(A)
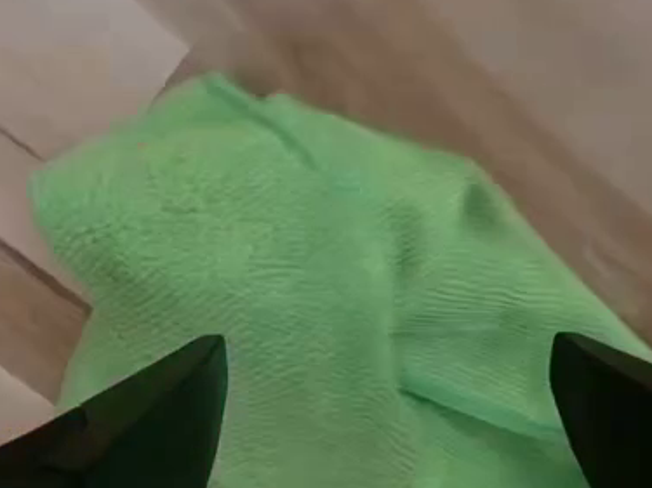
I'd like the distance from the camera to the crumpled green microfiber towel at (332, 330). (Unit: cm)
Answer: 17.0
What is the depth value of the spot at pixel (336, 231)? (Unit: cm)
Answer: 16.2
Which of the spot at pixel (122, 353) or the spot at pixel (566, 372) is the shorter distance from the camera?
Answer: spot at pixel (566, 372)
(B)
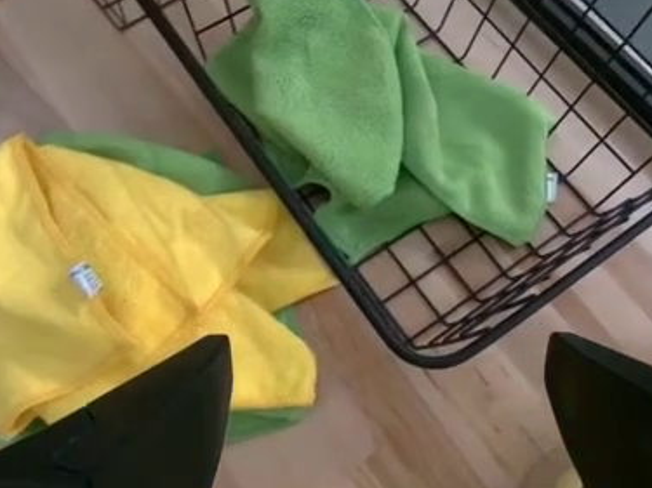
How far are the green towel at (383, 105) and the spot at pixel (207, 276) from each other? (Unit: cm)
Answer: 14.3
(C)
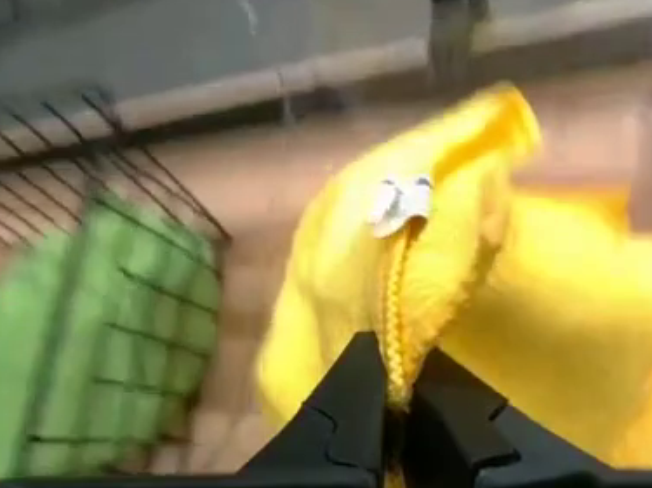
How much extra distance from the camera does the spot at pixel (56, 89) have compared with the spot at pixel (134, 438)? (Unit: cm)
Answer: 181.6
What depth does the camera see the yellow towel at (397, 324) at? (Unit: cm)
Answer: 9.2
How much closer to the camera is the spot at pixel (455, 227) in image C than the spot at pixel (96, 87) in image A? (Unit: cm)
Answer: 6.5
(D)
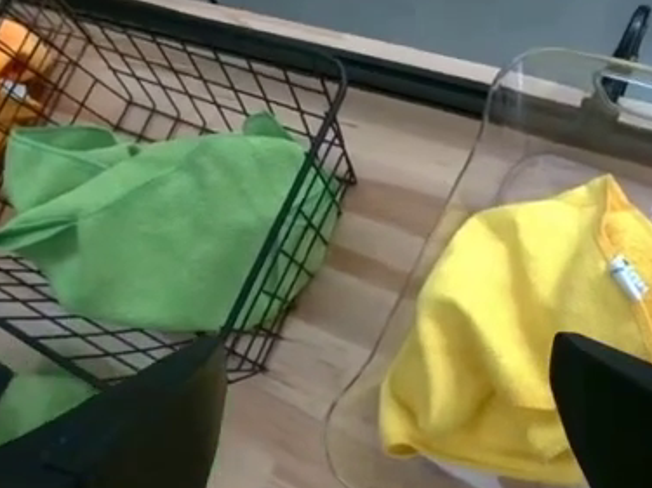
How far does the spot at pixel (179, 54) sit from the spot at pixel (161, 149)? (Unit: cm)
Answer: 13.1
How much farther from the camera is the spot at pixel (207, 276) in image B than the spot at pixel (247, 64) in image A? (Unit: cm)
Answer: 15.2
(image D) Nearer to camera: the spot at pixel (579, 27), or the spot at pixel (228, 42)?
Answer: spot at pixel (228, 42)
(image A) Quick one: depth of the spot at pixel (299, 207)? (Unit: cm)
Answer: 16.1
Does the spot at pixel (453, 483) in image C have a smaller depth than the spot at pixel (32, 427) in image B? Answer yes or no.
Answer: Yes.
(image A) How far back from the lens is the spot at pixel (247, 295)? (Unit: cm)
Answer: 16.8
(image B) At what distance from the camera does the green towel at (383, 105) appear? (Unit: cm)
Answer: 33.7
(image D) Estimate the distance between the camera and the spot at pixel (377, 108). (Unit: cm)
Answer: 44.7
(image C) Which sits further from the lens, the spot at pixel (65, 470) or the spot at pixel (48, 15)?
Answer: spot at pixel (48, 15)
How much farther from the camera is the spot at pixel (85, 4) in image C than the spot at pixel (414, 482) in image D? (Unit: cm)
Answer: 186.2
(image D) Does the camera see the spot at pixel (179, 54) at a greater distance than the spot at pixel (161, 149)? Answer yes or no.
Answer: Yes.
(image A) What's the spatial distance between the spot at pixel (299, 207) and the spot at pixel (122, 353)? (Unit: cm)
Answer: 7.6
